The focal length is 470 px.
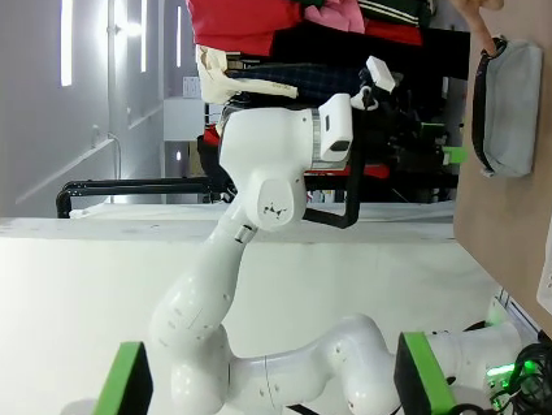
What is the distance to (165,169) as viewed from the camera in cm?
611.8

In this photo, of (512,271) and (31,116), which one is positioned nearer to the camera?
(512,271)

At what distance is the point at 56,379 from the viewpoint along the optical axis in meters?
1.921

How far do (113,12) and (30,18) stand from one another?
1.672 meters

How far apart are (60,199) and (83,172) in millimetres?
1349

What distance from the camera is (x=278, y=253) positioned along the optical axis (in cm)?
179.9

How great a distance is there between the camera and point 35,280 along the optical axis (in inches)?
71.47

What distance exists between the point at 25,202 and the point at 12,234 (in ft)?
2.262

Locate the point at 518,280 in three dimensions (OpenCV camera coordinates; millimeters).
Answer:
(399, 118, 699)

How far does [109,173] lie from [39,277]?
7.851 feet

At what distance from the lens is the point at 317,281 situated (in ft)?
6.027

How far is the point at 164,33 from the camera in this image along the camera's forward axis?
5.823 metres

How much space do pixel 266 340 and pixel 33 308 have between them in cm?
103.3

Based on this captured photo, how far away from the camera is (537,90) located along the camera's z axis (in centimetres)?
62.8

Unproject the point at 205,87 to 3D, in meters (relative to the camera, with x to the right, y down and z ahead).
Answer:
(-0.304, -0.520, 1.990)

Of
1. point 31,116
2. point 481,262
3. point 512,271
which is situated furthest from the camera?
point 31,116

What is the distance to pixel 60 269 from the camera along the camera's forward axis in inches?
71.18

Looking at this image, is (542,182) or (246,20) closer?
(542,182)

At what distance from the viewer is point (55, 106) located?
9.299 feet

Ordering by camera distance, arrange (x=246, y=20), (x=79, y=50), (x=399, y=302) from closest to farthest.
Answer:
(x=246, y=20), (x=399, y=302), (x=79, y=50)

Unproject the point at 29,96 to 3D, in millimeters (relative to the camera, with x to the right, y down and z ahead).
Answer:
(-1436, -648, 2440)

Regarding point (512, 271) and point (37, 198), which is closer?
point (512, 271)

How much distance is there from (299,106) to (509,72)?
4.168ft
